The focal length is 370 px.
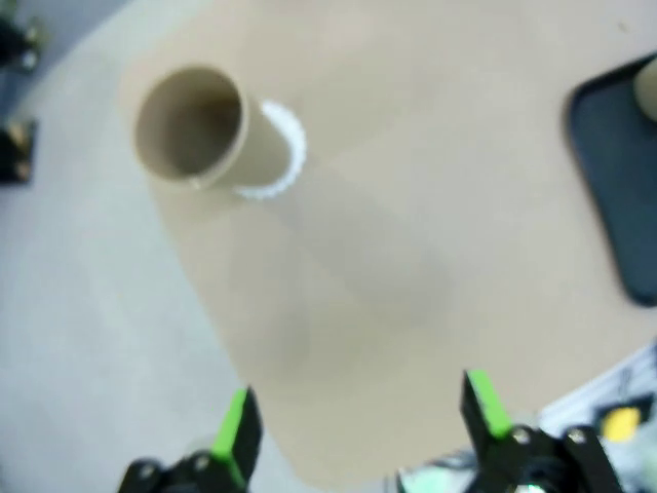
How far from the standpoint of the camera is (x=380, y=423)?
380mm

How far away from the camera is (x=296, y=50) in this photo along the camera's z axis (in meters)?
0.357

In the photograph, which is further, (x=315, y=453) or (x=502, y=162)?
(x=315, y=453)

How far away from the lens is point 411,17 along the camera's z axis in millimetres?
335

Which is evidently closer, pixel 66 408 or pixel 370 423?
pixel 370 423

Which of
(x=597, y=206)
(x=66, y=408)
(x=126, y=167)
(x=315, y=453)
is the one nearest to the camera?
(x=597, y=206)

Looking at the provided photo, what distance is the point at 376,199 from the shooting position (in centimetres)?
35.9

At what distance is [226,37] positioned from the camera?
0.367m

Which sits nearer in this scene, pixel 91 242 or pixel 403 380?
pixel 403 380

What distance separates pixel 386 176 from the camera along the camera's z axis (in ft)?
1.167

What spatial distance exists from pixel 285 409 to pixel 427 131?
330 mm

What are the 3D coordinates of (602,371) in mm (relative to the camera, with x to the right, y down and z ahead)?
(314, 136, 334)

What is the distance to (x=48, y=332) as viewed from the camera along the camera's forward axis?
66.0cm

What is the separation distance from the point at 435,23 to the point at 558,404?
562mm

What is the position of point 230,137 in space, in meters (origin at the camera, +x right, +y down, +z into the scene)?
(-0.097, -0.114, 0.353)

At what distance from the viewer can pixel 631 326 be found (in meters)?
0.325

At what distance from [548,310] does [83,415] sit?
0.885 metres

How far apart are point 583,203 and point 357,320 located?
269 millimetres

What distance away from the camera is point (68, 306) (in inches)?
24.97

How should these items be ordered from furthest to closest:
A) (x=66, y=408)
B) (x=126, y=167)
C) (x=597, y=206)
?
(x=66, y=408) > (x=126, y=167) > (x=597, y=206)

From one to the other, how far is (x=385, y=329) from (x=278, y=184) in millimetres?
180

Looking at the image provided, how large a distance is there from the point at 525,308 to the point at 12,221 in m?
0.986

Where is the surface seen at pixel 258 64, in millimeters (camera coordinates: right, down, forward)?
(-75, -202, 364)
